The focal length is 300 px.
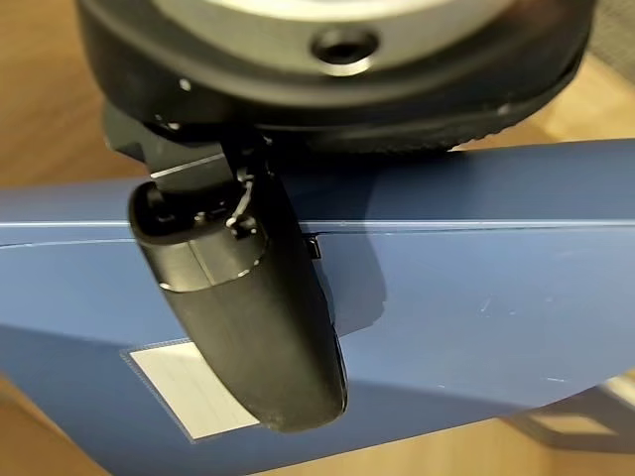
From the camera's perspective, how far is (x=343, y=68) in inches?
1.81

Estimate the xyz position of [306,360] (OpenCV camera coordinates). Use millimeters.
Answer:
(-2, 27, 72)

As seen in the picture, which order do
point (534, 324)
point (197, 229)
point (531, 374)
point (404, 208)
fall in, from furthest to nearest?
point (531, 374) → point (534, 324) → point (404, 208) → point (197, 229)

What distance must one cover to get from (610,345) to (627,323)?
13 mm

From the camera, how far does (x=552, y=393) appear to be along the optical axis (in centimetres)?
14.7

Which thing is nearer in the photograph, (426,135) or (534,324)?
(426,135)

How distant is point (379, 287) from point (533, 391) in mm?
118

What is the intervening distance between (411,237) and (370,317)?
3.8cm

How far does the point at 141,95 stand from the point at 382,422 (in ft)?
0.59

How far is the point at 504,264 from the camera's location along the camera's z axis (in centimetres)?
8.8

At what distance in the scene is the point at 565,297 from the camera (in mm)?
101

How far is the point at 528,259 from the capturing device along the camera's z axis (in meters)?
0.09

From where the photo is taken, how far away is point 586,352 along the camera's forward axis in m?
0.12

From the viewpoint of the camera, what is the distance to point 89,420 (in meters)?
0.15

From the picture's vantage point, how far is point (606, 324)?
0.358 feet

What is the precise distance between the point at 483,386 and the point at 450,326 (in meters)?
0.06

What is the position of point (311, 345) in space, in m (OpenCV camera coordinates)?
(-0.001, 0.023, 0.071)

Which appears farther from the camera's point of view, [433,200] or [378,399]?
[378,399]

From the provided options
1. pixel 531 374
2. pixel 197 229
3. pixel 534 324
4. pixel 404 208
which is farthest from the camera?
pixel 531 374

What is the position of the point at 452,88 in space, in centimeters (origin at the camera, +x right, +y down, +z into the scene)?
(2.3, -2.7, 5.0)

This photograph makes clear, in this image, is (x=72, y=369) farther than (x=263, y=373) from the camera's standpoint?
Yes

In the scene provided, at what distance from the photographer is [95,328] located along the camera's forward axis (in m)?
0.11

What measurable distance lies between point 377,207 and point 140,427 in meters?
0.16
